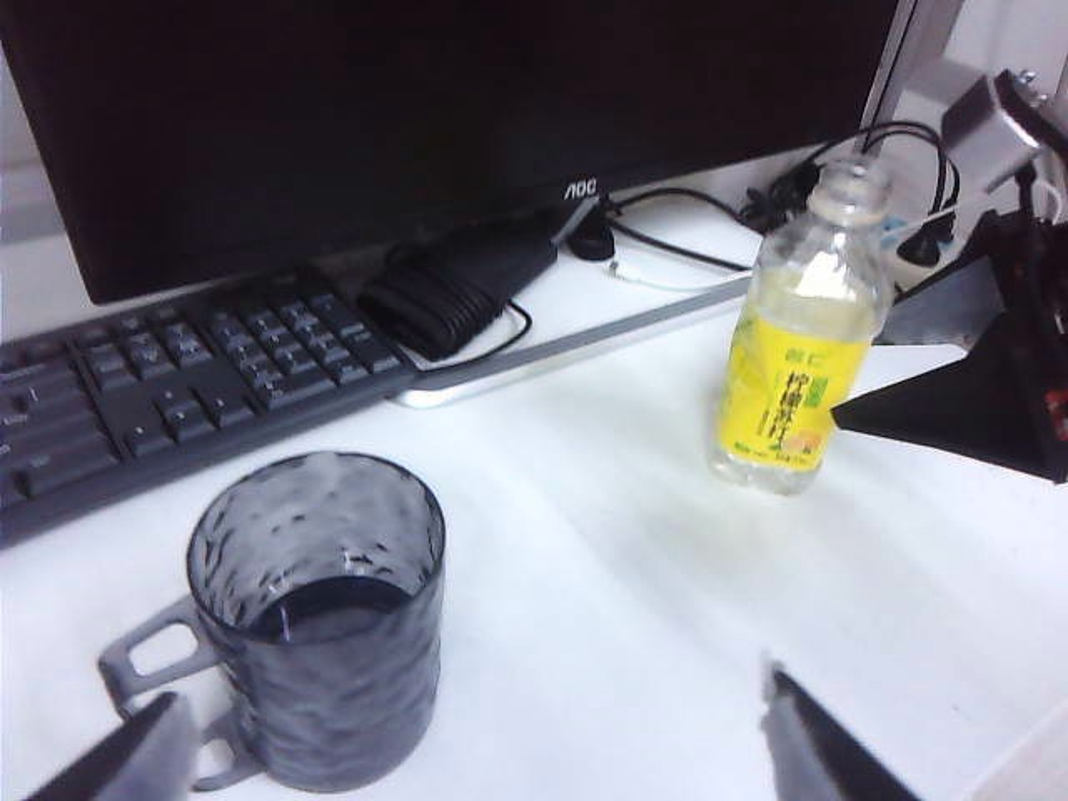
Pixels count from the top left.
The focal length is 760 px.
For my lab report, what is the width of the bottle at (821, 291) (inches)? 2.1in
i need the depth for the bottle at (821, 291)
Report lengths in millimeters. 315mm
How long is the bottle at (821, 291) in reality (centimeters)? 16.1cm
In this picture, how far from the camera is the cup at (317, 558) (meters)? 0.288m
